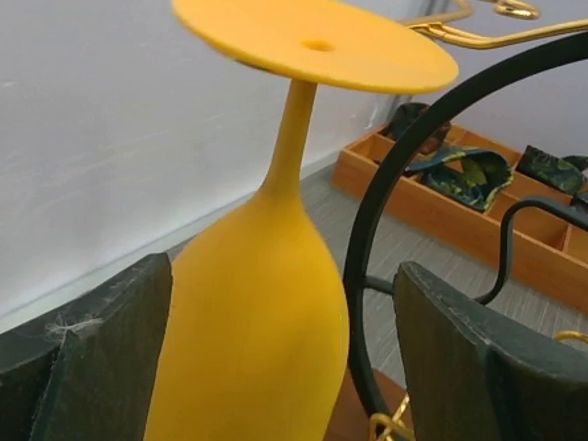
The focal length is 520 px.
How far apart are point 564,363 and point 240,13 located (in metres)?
0.103

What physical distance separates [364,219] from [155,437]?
14.1cm

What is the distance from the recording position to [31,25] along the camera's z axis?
278 mm

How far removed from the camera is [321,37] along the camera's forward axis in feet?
0.427

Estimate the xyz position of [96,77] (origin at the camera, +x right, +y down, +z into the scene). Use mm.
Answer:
(-128, -93, 331)

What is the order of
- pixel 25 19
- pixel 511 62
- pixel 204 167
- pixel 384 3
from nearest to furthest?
pixel 511 62, pixel 25 19, pixel 204 167, pixel 384 3

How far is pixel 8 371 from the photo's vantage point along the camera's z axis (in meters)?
0.066

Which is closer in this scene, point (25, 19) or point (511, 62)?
point (511, 62)

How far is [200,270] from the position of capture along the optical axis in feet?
0.540

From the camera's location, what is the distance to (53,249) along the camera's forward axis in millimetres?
373

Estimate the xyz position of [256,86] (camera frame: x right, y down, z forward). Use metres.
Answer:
(-0.036, -0.127, 0.489)

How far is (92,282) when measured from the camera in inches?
16.23

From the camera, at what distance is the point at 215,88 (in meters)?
0.441

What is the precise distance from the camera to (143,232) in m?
0.450

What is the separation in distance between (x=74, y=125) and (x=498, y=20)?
24.13 inches

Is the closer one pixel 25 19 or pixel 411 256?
pixel 25 19

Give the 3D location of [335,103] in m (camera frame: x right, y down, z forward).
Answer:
(0.053, -0.148, 0.655)

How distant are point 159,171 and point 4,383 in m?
0.381

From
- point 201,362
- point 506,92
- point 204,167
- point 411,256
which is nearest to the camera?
point 201,362

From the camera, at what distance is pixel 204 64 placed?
414 mm

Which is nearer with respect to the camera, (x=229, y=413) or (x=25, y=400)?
(x=25, y=400)

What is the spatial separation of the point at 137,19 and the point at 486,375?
327 mm

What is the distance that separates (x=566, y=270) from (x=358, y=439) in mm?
314
